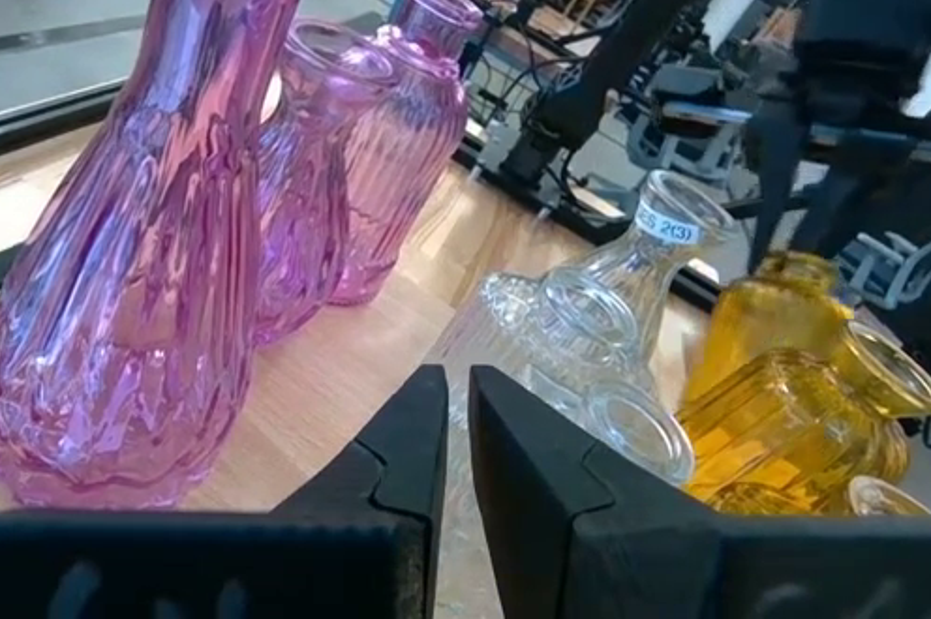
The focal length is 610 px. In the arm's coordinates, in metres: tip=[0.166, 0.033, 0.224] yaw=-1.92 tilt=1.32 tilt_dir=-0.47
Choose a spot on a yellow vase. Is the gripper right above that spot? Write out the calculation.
Yellow vase: at (793, 278)
Where the gripper would land: below the picture
Error right in the picture ≈ 0.200 m
Error up in the picture ≈ 0.164 m
Picture right, in the arm's axes = (cos(yaw), sin(yaw)) = (cos(-1.92), sin(-1.92)) = (-0.342, -0.940)
Picture up, in the arm's axes = (-sin(yaw), cos(yaw)) = (0.940, -0.342)
Move = error right · picture right + error up · picture up = 0.200 · (-0.342, -0.940) + 0.164 · (0.940, -0.342) = (0.086, -0.244) m
Goal = tip + move = (0.166, 0.033) + (0.086, -0.244) = (0.252, -0.211) m
Distance to move = √(0.086² + (-0.244)²) = 0.259 m
Lined up (within 0.02 m)? 0.259 ≥ 0.02, so no
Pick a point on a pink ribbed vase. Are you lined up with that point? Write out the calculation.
Pink ribbed vase: at (335, 68)
Where the gripper would land: below the picture
Error right in the picture ≈ -0.039 m
Error up in the picture ≈ 0.100 m
Picture right, in the arm's axes = (cos(yaw), sin(yaw)) = (cos(-1.92), sin(-1.92)) = (-0.342, -0.940)
Picture up, in the arm's axes = (-sin(yaw), cos(yaw)) = (0.940, -0.342)
Move = error right · picture right + error up · picture up = -0.039 · (-0.342, -0.940) + 0.100 · (0.940, -0.342) = (0.107, 0.002) m
Goal = tip + move = (0.166, 0.033) + (0.107, 0.002) = (0.273, 0.035) m
Distance to move = √(0.107² + 0.002²) = 0.107 m
Lined up (within 0.02 m)? 0.107 ≥ 0.02, so no
